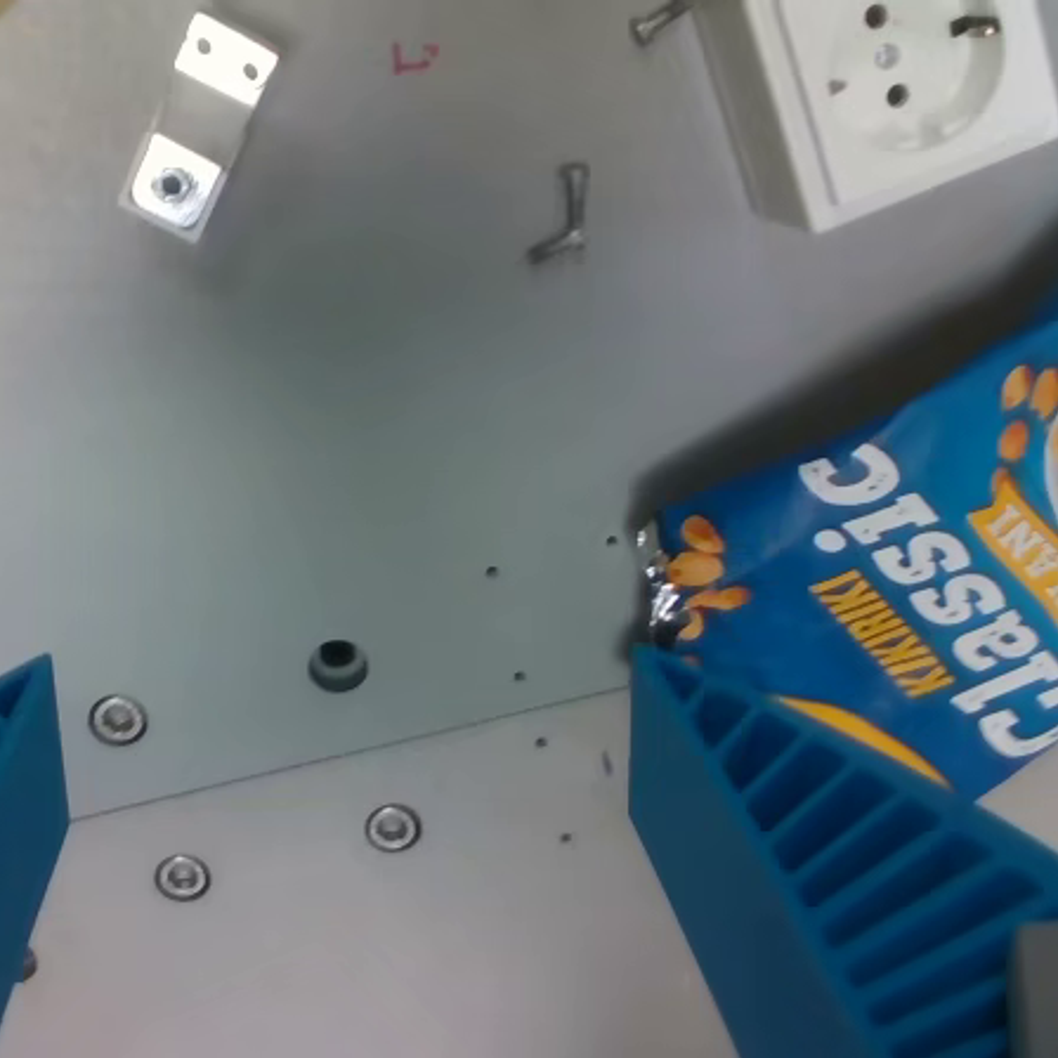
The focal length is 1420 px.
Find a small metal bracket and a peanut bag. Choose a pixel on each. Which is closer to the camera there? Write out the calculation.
Small metal bracket: at (223, 69), depth: about 34.3 cm
Peanut bag: at (884, 579), depth: about 38.4 cm
Compare the depths: 34.3 < 38.4
Closer: small metal bracket
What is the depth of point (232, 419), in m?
0.407
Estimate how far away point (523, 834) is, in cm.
46.2
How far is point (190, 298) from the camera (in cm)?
39.3
